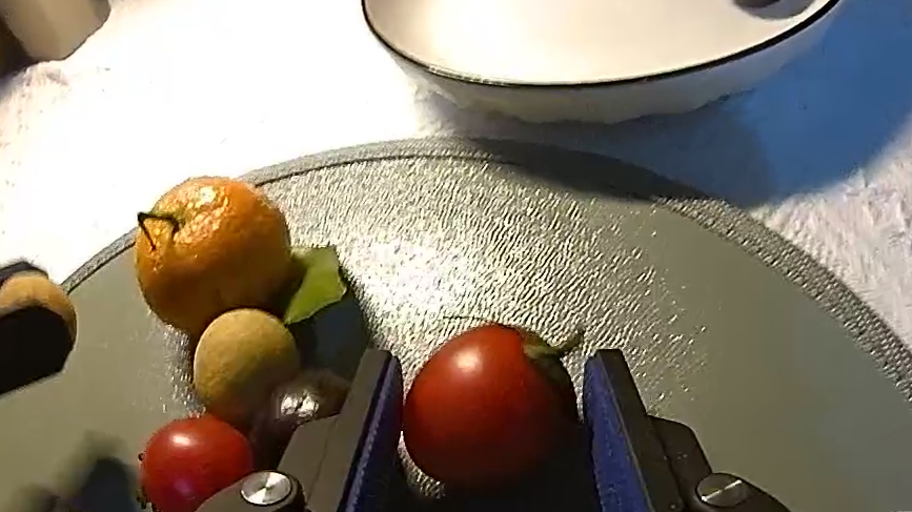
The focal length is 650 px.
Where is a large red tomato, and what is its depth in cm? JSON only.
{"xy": [487, 403], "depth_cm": 10.9}
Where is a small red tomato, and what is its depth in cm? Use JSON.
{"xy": [197, 463], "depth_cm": 11.4}
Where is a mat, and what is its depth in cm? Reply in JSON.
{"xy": [763, 350], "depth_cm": 12.8}
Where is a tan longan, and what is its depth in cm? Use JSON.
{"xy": [243, 360], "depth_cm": 13.4}
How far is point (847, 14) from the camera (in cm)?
19.4
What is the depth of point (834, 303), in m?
0.130
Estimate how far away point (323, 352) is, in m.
0.156
